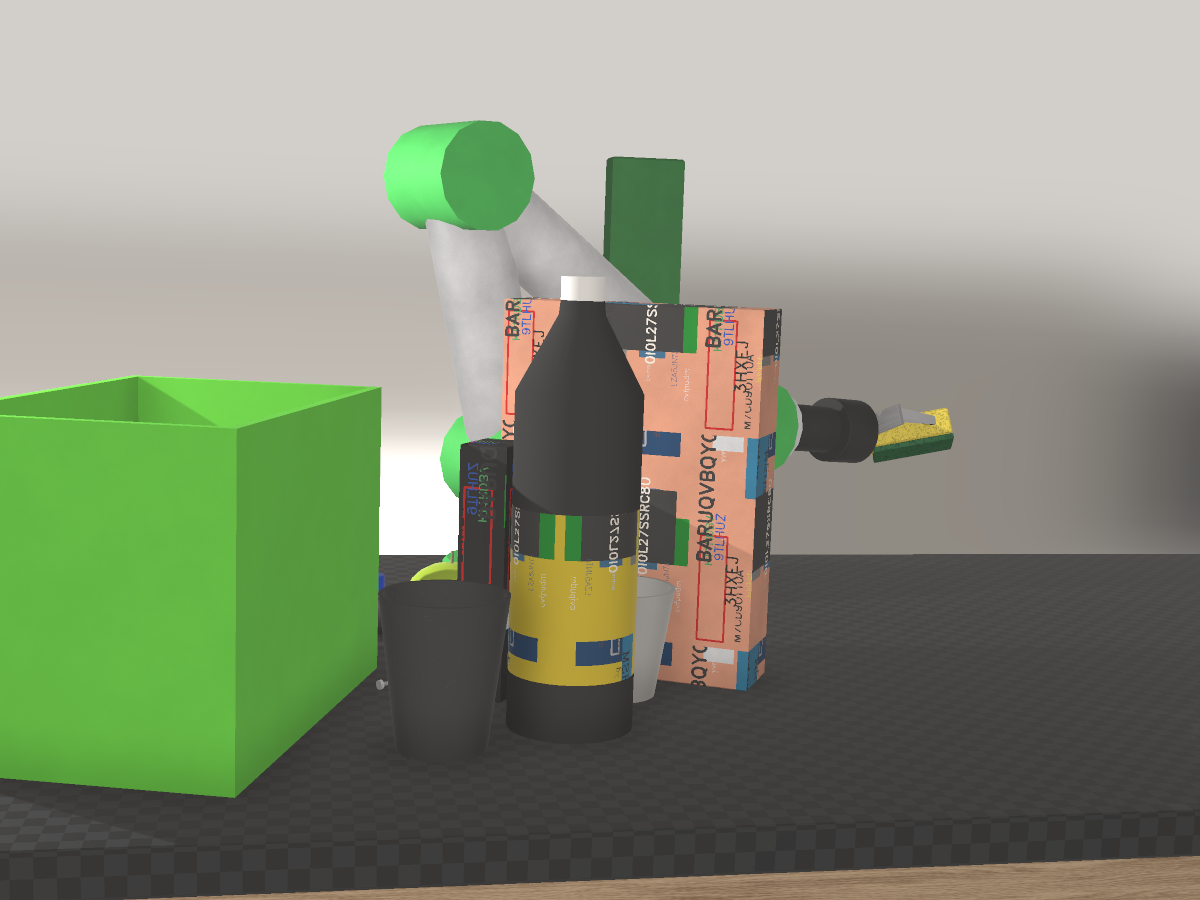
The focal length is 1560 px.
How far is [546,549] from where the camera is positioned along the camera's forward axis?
3.387 ft

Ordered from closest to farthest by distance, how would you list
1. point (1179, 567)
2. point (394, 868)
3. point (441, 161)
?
1. point (394, 868)
2. point (441, 161)
3. point (1179, 567)

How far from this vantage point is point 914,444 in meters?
1.766

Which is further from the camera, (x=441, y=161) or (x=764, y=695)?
(x=441, y=161)

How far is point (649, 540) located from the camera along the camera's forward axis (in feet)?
3.935

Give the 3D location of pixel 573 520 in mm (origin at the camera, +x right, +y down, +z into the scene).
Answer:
(-17, 46, 1026)

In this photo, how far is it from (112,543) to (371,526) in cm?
29.0

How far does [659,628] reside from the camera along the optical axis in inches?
44.95

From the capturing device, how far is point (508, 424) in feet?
4.031

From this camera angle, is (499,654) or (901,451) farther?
(901,451)

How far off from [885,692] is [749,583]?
0.138 meters

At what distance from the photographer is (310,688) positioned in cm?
105.4

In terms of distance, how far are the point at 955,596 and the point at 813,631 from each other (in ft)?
0.770

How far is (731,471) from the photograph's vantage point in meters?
1.171

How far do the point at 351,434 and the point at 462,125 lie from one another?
0.370m

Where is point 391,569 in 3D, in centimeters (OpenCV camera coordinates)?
(-21.3, 12.2, 158.9)

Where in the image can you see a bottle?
(575, 529)

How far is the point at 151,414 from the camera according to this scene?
3.971ft
